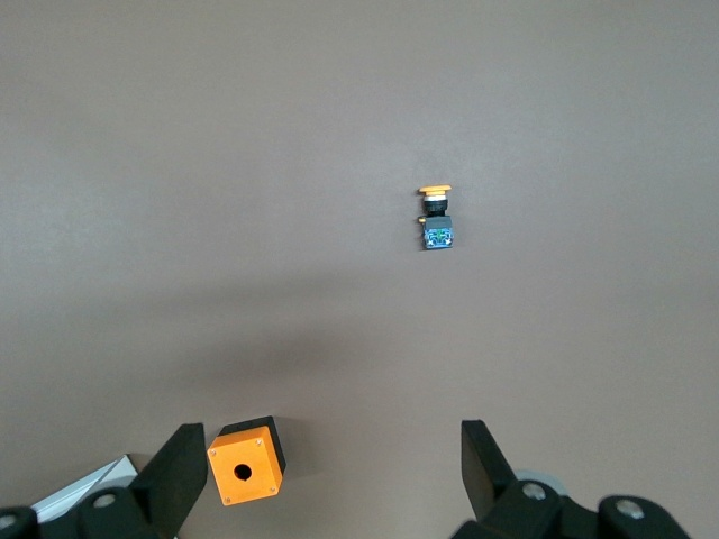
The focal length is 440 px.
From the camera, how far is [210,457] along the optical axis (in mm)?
530

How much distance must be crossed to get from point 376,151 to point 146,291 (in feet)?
1.153

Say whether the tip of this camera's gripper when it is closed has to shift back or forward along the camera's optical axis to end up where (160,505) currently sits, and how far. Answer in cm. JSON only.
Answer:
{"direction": "back", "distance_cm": 4.7}

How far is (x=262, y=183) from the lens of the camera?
1.811ft

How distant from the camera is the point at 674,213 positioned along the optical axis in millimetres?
552

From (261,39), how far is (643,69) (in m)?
0.473

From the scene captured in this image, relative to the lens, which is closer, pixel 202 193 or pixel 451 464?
pixel 202 193

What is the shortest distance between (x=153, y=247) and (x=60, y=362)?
20.6 centimetres

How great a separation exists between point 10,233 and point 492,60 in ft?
2.147

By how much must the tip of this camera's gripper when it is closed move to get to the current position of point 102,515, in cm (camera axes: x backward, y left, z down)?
(6.5, 4.8, -0.4)

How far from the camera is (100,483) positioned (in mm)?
535

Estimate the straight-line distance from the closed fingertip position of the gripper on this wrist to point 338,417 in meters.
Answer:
0.446

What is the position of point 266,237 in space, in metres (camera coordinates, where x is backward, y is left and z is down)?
(-0.560, 0.123, -0.044)

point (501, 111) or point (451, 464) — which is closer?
point (501, 111)

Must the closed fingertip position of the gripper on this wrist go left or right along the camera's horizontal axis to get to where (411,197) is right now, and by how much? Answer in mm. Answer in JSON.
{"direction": "right", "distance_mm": 74}

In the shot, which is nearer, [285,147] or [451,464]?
[285,147]

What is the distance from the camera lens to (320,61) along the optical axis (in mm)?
534

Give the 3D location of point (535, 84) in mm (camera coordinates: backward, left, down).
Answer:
(-535, -214, -231)

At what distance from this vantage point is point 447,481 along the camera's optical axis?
1.960 feet

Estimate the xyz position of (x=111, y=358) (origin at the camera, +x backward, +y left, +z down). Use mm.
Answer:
(-580, 337, 118)

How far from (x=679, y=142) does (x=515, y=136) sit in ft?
0.679

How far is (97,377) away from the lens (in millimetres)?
584

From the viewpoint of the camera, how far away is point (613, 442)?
589mm

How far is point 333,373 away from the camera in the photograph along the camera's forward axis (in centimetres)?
58.1

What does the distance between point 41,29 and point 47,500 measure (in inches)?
24.19
